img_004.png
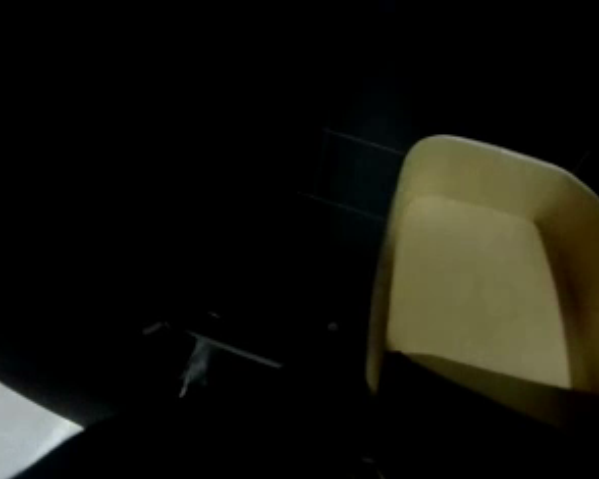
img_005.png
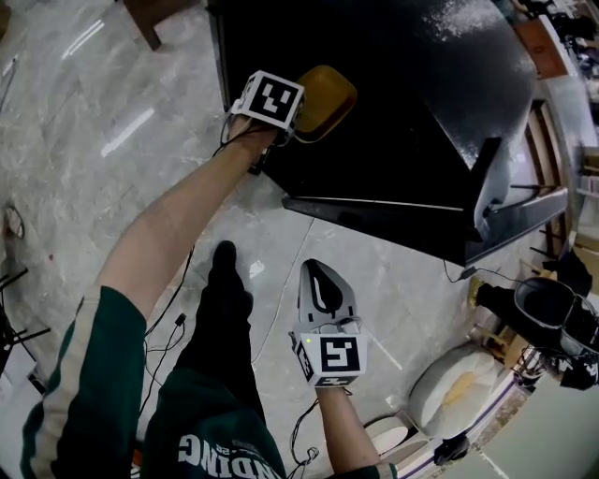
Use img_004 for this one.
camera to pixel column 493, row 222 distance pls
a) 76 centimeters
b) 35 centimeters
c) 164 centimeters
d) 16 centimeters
d)
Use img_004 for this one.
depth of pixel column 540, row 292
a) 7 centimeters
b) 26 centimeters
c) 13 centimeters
c)
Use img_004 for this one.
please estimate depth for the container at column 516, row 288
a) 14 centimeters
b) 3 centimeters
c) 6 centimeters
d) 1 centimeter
a)
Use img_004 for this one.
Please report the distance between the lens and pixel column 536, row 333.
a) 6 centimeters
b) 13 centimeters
b)
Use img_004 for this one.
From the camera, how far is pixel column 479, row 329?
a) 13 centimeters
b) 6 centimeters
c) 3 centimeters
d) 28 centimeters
a)
